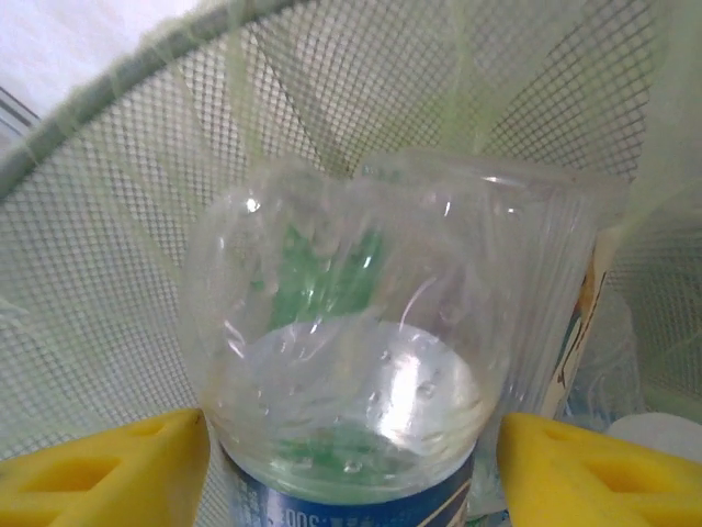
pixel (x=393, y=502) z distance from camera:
7 centimetres
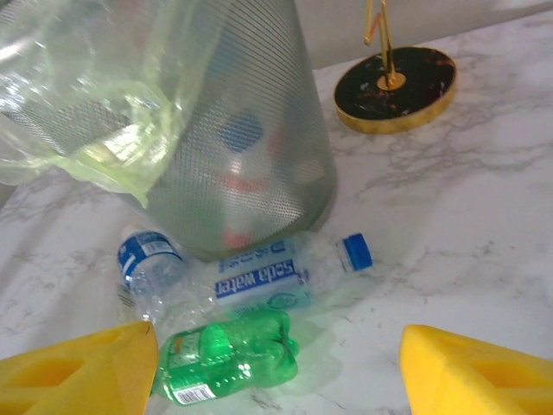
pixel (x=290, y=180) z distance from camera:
30 centimetres
